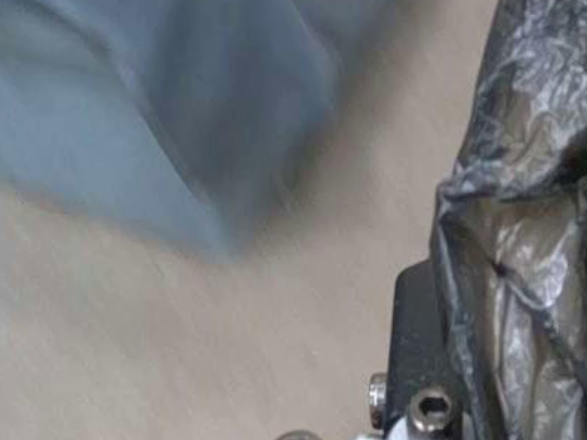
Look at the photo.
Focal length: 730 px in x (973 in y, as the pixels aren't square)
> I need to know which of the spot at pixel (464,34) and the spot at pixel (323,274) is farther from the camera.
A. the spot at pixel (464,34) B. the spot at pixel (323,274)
A
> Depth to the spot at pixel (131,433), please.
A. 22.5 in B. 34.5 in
A
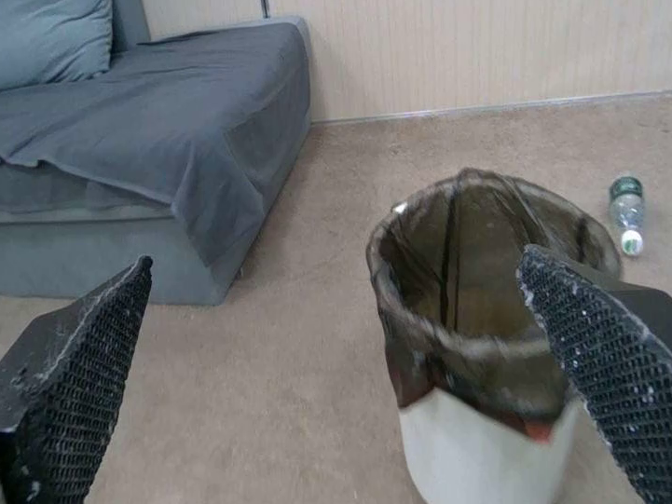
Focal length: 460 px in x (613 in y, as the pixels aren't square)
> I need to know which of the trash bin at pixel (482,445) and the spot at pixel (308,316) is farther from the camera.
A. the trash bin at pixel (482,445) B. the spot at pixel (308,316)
B
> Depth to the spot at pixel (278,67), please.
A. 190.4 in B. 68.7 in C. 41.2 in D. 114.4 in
C
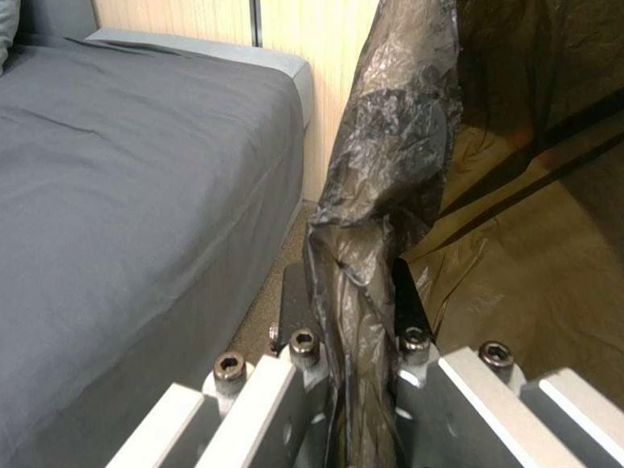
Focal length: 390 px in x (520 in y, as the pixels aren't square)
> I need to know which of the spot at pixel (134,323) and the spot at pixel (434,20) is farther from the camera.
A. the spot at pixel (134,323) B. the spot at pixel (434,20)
A
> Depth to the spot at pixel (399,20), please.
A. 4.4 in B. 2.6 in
A
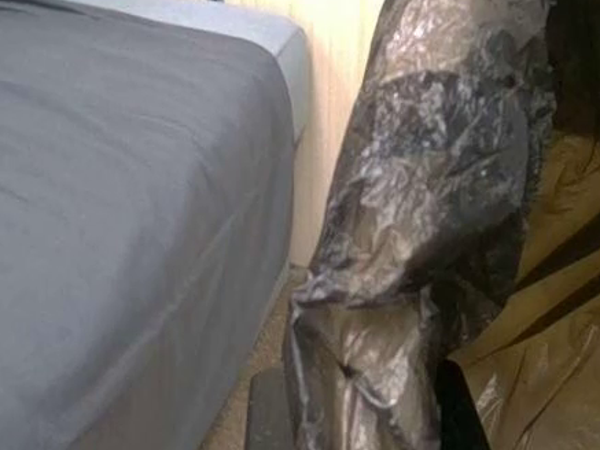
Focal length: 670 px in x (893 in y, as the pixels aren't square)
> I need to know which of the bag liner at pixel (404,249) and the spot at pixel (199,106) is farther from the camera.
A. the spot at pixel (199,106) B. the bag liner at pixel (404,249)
A
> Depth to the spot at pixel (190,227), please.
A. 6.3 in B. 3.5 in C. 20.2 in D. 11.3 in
C
